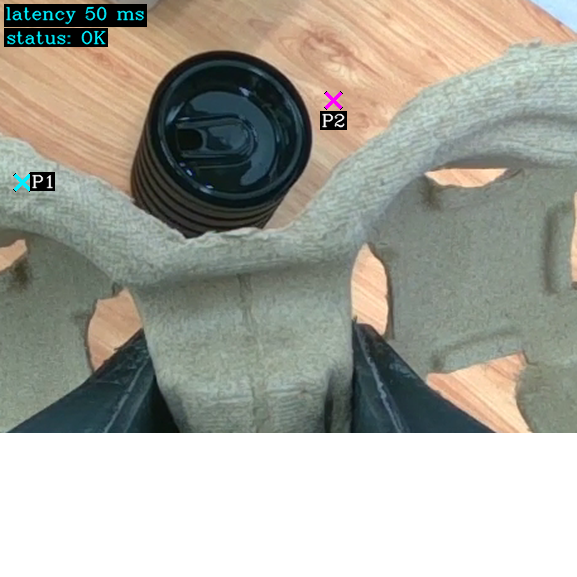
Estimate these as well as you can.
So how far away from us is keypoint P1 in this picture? 4.3 in
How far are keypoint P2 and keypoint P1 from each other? 18.6 in
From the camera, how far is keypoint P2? 22.5 in
